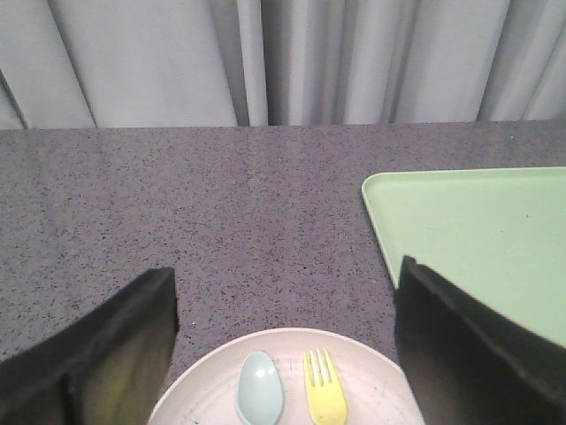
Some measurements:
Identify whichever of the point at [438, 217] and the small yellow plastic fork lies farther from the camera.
point at [438, 217]
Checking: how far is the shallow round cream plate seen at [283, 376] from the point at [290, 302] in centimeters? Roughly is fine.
7
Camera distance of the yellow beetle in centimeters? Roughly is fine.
Not in frame.
